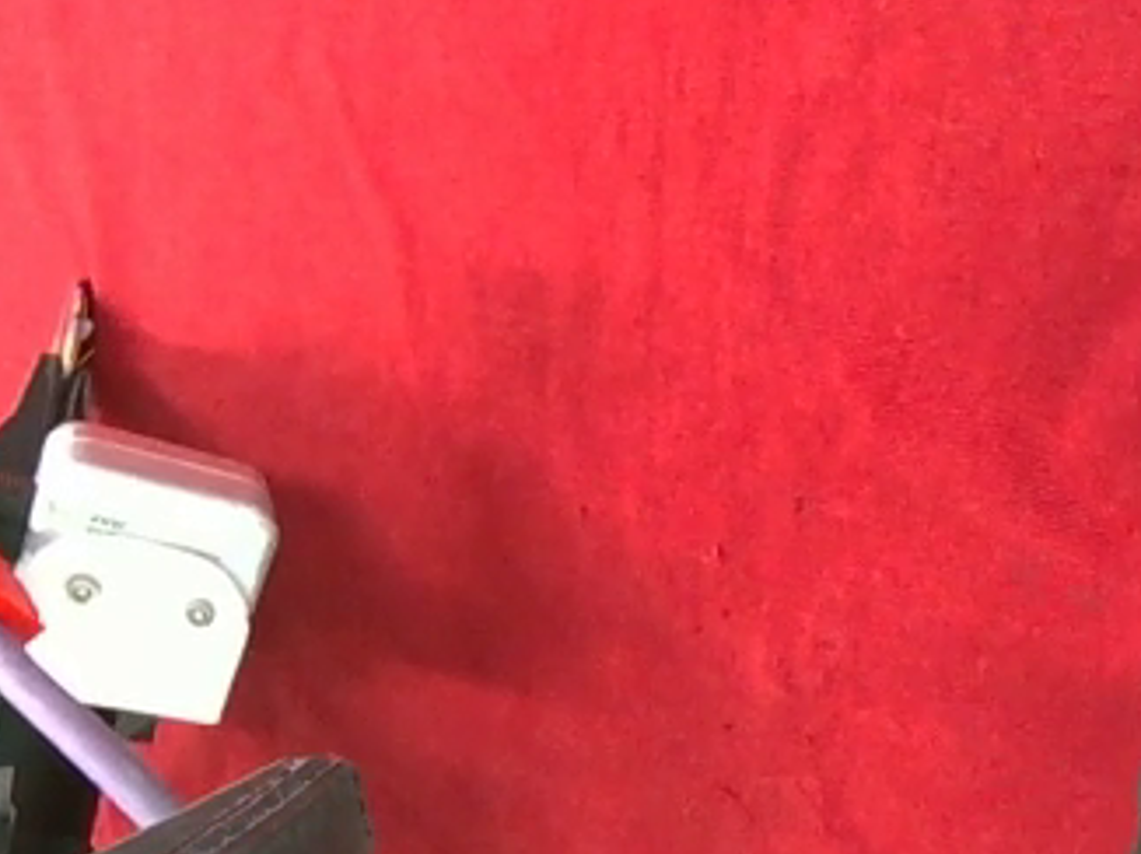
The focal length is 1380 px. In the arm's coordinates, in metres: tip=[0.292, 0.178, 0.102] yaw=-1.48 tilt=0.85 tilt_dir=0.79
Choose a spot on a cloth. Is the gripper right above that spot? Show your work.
Cloth: pixel (733, 190)
Where the gripper would land: (1083, 545)
Offset right in the image ≈ -0.074 m
Offset up in the image ≈ 0.055 m
Image right, in the arm's axes = (cos(yaw), sin(yaw)) = (cos(-1.48), sin(-1.48)) = (0.091, -0.996)
Image up, in the arm's axes = (-sin(yaw), cos(yaw)) = (0.996, 0.091)
Move = offset right * image right + offset up * image up = -0.074 * (0.091, -0.996) + 0.055 * (0.996, 0.091) = (0.048, 0.079) m
Target = tip + move = (0.292, 0.178) + (0.048, 0.079) = (0.340, 0.257) m
Length of the move = sqrt(0.048^2 + 0.079^2) = 0.092 m
Lined up (within 0.02 m)? 0.092 >= 0.02, so no
